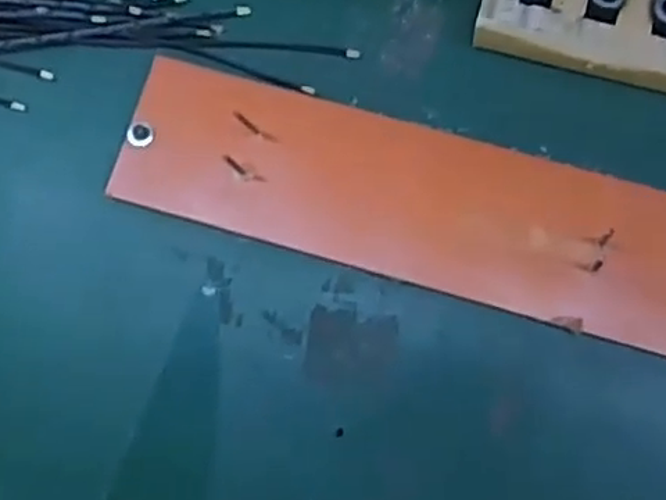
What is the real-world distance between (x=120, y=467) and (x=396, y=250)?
15.8 cm

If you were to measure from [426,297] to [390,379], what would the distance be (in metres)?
0.040

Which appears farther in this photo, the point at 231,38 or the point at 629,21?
the point at 231,38

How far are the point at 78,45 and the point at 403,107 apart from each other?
16.5 cm

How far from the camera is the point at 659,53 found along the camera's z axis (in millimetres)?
370

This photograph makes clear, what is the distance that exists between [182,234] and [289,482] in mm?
124

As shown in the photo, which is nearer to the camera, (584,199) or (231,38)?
(584,199)

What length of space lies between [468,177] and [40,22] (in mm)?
228

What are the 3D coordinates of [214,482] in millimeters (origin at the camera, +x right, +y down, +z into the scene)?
(-50, 101, 397)

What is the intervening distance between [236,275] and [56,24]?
15.9cm

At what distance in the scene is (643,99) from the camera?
0.382 m

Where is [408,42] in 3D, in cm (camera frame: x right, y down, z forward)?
(3.8, -10.3, 41.2)

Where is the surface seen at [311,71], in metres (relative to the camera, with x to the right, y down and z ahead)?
(-0.009, -0.088, 0.415)

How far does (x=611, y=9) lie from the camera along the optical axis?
14.60 inches

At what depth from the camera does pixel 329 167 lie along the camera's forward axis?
407mm

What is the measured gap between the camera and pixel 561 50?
382mm

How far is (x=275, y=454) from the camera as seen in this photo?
1.301ft

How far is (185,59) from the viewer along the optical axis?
42.1 cm

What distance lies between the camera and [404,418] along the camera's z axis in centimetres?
39.3

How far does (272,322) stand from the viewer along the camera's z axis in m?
0.405
